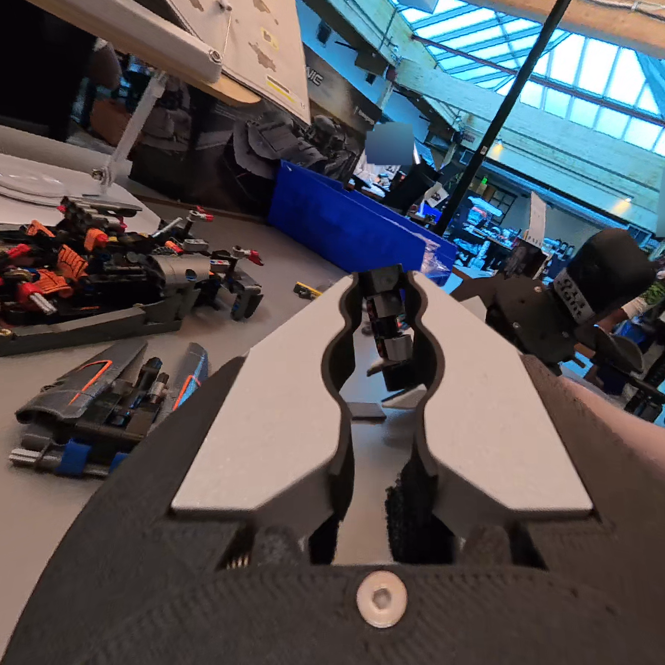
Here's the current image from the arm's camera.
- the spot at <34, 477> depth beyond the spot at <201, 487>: 10.3cm
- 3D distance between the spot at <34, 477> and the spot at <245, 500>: 14.6cm
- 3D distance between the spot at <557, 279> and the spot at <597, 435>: 25.3cm
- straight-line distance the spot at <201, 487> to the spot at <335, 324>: 5.0cm
